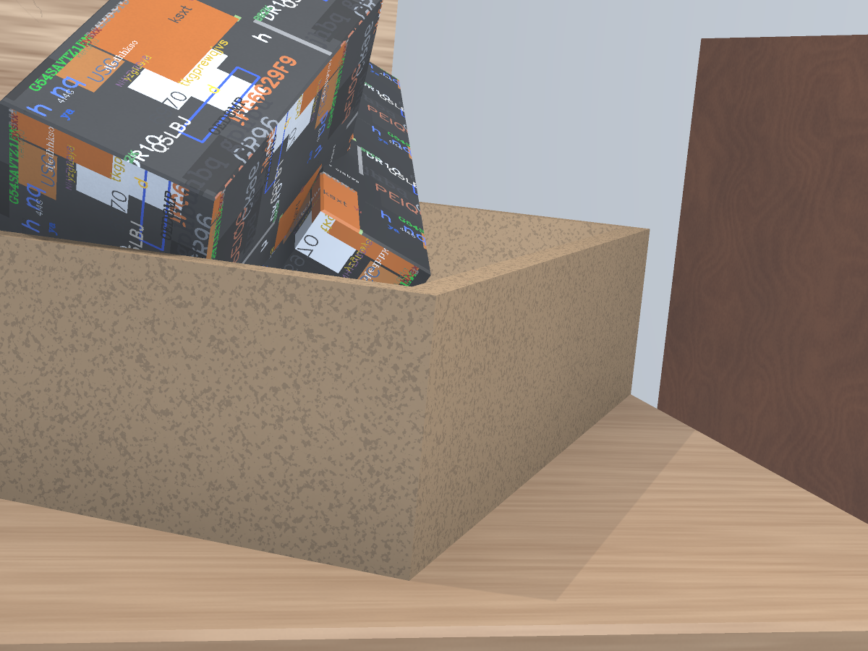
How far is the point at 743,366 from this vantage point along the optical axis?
101.9 centimetres

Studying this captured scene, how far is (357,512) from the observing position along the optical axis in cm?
38.4

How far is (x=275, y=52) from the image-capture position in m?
0.44

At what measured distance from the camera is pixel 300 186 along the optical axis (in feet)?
1.55

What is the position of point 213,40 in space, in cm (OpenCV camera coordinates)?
(-6.5, -8.4, 43.4)

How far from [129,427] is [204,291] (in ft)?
0.15

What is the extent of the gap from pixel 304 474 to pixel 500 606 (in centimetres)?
6.3

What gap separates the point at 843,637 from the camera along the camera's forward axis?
380 millimetres

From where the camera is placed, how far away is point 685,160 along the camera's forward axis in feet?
14.07

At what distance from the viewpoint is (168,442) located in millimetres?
399

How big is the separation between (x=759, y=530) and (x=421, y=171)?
14.837 feet

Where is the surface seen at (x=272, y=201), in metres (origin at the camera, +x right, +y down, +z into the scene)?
(-0.049, -0.038, 0.448)

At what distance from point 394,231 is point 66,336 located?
12.2 centimetres

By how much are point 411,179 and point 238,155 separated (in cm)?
14.2

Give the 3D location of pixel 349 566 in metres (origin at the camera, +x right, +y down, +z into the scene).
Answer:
(-0.022, 0.063, 0.386)

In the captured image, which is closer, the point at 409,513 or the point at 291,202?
the point at 409,513

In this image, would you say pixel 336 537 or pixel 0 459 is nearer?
pixel 336 537

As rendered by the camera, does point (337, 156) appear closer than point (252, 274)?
No

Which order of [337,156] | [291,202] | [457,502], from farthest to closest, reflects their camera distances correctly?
1. [337,156]
2. [291,202]
3. [457,502]

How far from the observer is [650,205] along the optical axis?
4372 mm

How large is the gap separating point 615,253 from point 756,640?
23.8 cm

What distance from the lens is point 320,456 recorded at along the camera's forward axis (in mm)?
385

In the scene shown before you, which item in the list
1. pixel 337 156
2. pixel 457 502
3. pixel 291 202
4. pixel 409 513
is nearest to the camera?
pixel 409 513
